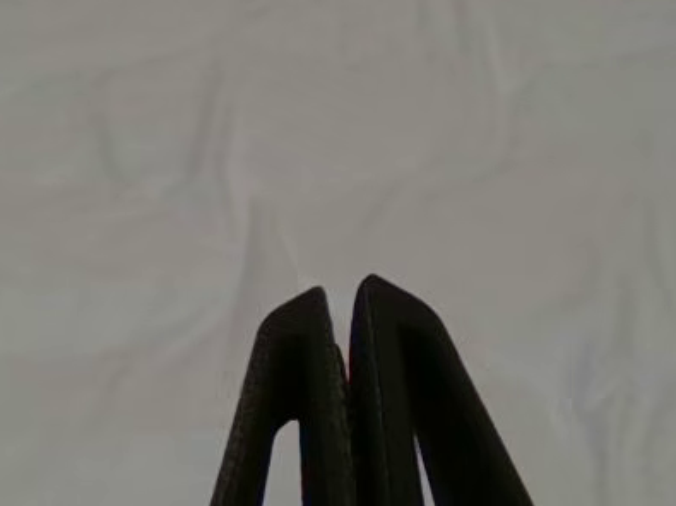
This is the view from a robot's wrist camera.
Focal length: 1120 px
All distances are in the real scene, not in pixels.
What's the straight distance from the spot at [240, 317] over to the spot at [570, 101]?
272 mm.
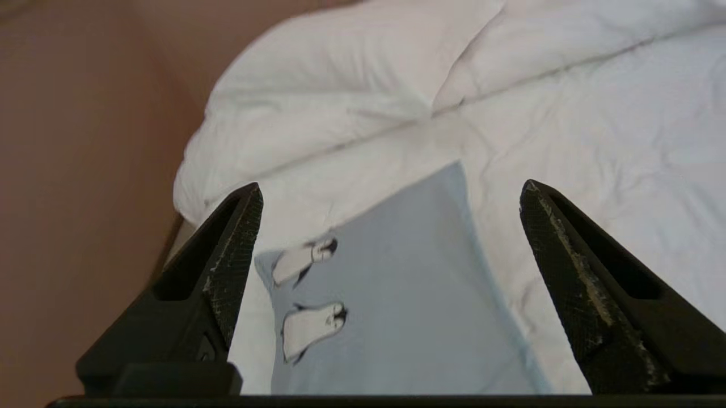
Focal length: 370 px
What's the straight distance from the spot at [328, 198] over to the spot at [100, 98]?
1481 mm.
